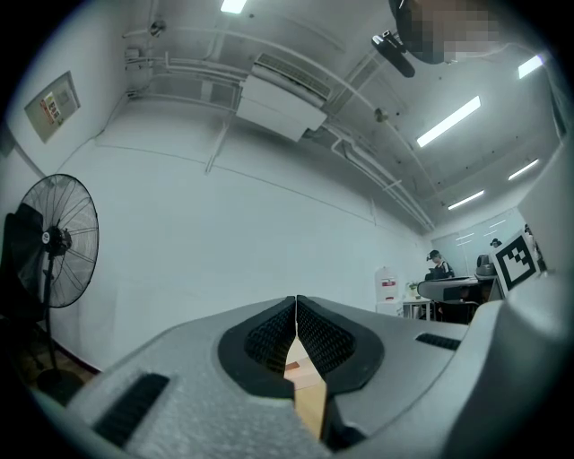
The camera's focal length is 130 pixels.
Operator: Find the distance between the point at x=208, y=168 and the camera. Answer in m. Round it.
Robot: 1.13
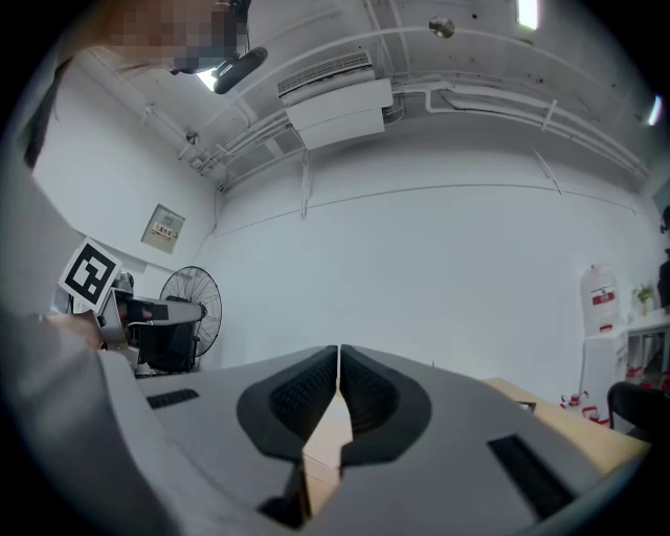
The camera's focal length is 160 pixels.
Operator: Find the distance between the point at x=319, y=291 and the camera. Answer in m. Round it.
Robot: 1.15
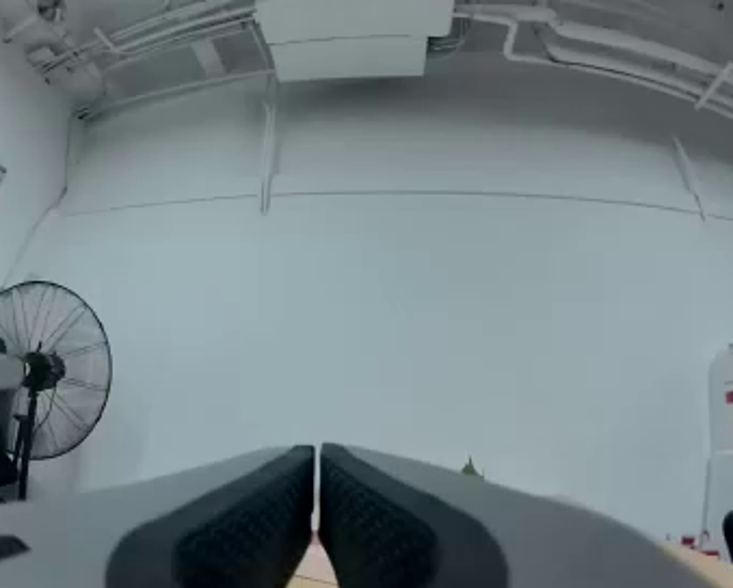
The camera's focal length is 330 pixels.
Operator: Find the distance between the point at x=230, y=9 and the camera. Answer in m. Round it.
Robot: 1.41
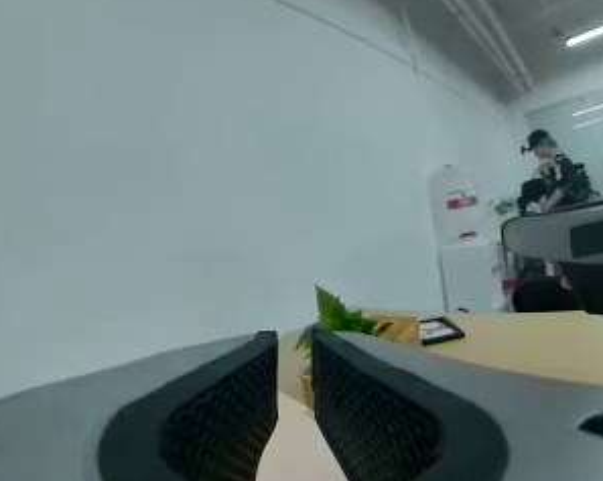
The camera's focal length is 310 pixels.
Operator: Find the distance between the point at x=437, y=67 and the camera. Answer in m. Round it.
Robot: 2.31
